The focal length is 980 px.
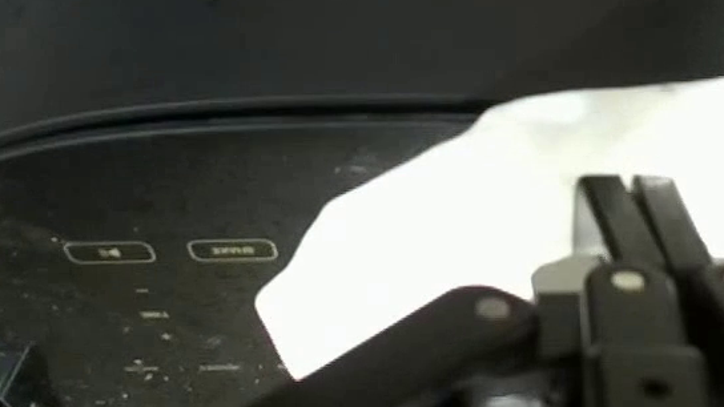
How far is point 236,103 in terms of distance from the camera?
0.760ft

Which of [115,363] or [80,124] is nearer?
[80,124]

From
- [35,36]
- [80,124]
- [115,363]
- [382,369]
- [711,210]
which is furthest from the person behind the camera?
[115,363]

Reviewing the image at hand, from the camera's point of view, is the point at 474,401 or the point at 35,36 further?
the point at 35,36

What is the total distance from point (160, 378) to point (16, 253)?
76mm

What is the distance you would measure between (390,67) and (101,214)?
0.274 ft

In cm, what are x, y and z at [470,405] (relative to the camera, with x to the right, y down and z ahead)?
(1.3, 2.4, 11.5)

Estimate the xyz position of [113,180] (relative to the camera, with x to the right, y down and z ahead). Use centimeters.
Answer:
(-6.0, -0.6, 24.4)

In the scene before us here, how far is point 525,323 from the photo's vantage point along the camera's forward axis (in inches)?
4.66

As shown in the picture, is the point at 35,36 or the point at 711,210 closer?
the point at 711,210

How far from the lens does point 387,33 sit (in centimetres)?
24.0

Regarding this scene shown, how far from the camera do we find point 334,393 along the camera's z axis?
0.106 m

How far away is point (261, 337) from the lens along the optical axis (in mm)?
303

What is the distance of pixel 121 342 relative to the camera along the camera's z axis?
30.9cm

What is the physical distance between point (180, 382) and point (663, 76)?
186mm

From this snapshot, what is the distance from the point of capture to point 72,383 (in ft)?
1.087

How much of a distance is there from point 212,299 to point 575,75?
12.4cm

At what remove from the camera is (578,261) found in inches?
5.71

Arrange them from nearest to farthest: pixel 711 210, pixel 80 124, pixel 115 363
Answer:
pixel 711 210
pixel 80 124
pixel 115 363

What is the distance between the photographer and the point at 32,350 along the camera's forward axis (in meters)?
0.313

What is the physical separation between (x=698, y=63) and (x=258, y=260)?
0.128 meters

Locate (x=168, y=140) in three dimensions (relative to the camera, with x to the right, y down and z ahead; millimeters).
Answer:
(-44, -15, 232)

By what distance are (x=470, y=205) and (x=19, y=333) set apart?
179 millimetres
